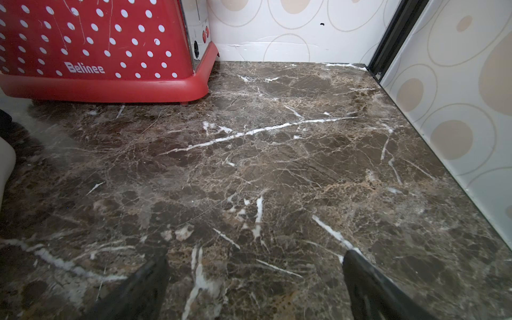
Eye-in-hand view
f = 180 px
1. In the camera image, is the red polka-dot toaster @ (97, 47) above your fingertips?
Yes.
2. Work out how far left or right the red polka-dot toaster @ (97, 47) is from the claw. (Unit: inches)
Left by 7.2in.
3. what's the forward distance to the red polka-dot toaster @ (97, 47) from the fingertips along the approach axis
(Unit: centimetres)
17.3cm.
